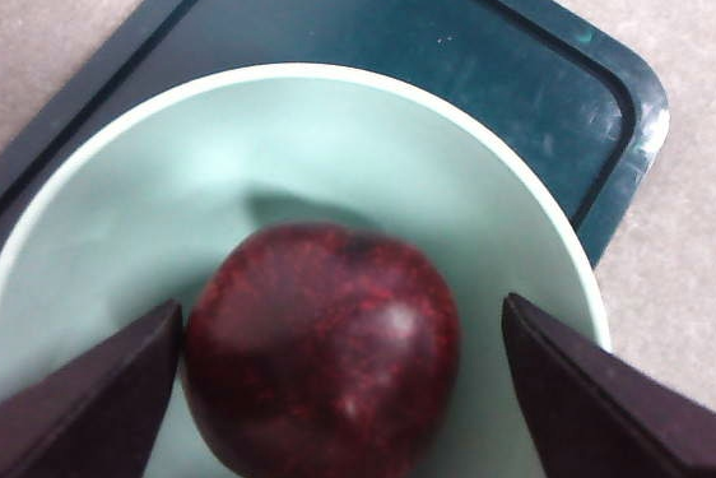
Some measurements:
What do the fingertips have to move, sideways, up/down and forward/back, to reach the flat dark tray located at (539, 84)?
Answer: The fingertips need to go 64 millimeters to the right, 31 millimeters up and 87 millimeters forward.
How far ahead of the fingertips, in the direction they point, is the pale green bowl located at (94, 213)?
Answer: 12 millimeters.
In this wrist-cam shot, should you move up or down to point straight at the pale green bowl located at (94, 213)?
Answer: Up, in the image.
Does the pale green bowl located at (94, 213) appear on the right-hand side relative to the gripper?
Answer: Nope
